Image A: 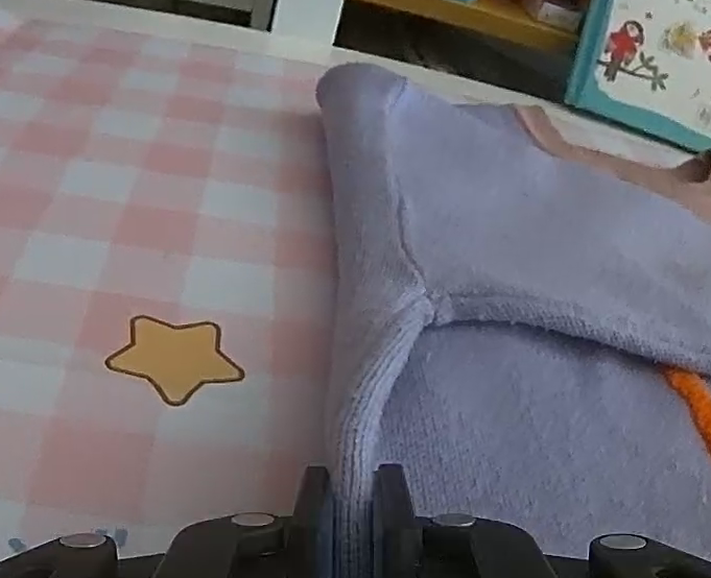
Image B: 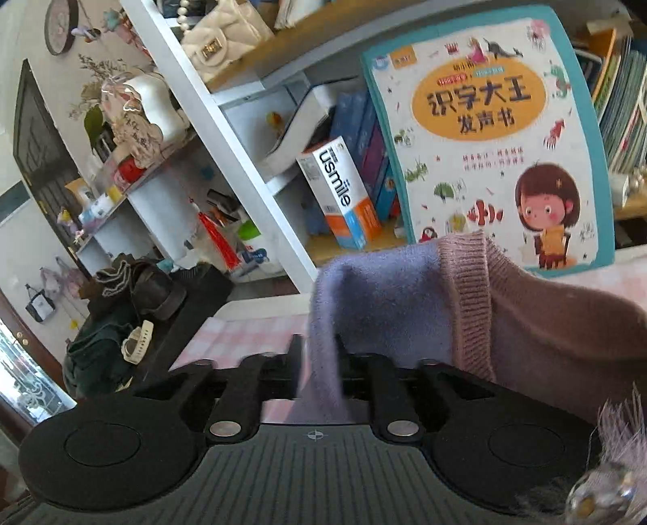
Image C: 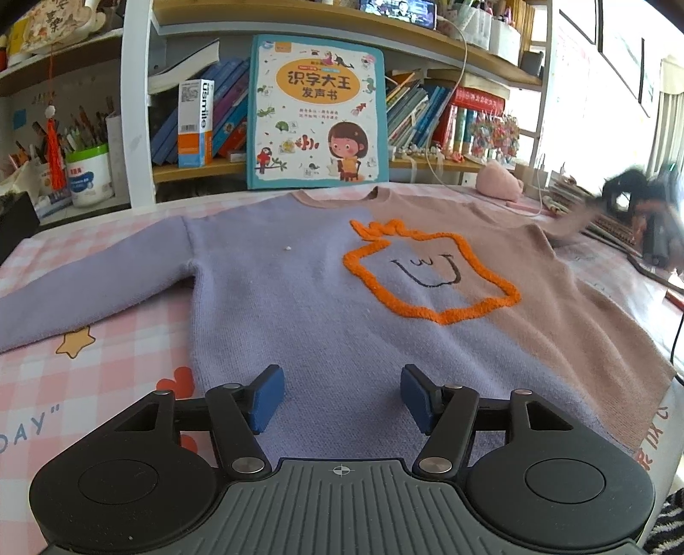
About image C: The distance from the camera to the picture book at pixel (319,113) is 46 cm.
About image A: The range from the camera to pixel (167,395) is 19 cm.
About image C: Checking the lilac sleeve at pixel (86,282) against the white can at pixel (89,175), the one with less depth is the lilac sleeve.
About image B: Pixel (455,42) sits 22 cm from the camera.
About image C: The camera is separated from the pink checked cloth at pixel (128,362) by 16 cm.
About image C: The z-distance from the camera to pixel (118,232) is 32 cm.
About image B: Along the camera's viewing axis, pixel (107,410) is 5 cm out.
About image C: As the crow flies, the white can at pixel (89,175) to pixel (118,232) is 19 cm.
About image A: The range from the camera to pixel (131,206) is 25 cm.
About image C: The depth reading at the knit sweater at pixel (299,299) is 22 cm.
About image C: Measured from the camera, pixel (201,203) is 41 cm away.
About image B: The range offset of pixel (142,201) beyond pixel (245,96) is 27 cm.
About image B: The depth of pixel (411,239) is 33 cm.
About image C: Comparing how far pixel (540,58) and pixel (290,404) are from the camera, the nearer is pixel (290,404).
